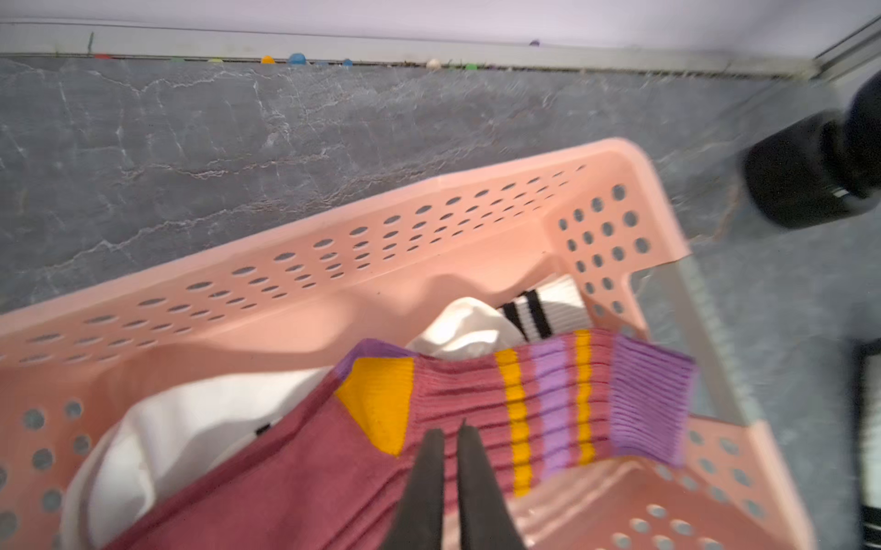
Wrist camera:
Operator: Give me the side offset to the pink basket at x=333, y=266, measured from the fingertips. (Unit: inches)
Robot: 2.2 in to the left
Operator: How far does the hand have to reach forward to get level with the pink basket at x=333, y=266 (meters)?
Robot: 0.080 m
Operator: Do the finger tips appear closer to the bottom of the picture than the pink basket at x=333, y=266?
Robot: yes
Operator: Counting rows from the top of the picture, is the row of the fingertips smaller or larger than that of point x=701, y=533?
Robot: smaller
